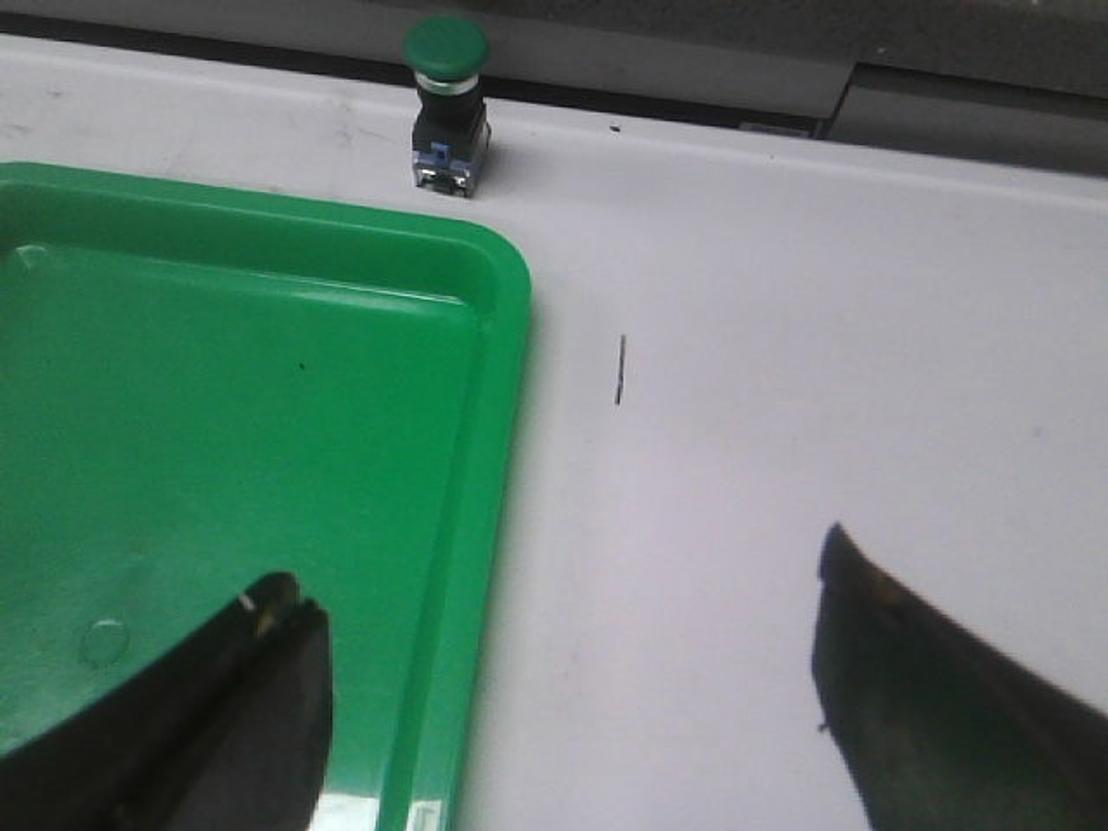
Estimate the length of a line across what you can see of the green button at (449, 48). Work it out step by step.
Real size ≈ 3.6 cm
Opposite edges: (404, 48), (487, 48)
Apparent size = 487 − 404 = 83 px
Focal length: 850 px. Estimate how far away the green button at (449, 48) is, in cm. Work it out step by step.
Depth = focal length × real size / apparent size = 850 × 3.6 / 83 = 36.9 cm
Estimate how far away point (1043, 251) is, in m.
0.45
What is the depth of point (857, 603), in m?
0.10
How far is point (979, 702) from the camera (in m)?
0.08
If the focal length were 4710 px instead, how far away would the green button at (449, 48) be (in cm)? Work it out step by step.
Depth = focal length × real size / apparent size = 4710 × 3.6 / 83 = 204.3 cm
